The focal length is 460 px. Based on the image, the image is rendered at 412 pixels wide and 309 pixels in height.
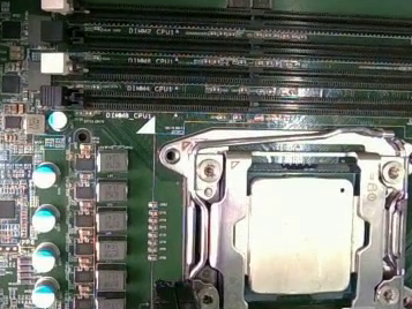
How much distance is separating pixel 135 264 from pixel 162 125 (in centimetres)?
5.2

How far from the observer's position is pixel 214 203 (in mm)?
166

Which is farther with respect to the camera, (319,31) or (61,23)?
(319,31)

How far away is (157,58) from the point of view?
16.4 cm

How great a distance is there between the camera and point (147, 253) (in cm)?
16.8

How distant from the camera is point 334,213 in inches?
6.83

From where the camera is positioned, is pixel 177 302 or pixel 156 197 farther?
pixel 156 197

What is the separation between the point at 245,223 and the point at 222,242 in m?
0.01

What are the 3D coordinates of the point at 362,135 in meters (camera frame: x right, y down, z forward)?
(0.059, -0.007, 0.181)

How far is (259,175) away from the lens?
169mm

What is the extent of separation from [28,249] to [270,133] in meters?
0.10

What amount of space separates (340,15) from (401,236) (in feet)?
0.28

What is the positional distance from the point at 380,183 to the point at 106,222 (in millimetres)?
102

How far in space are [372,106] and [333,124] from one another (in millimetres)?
17

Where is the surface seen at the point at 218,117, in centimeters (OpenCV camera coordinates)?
(0.4, -1.4, 17.0)

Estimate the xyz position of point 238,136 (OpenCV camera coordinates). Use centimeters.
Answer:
(1.2, -0.7, 17.2)

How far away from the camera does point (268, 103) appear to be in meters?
0.17

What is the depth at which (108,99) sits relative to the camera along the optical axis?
0.529 feet

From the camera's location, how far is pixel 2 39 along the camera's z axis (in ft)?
0.50

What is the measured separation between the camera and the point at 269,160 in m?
0.17

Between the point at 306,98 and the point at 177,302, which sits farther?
the point at 306,98
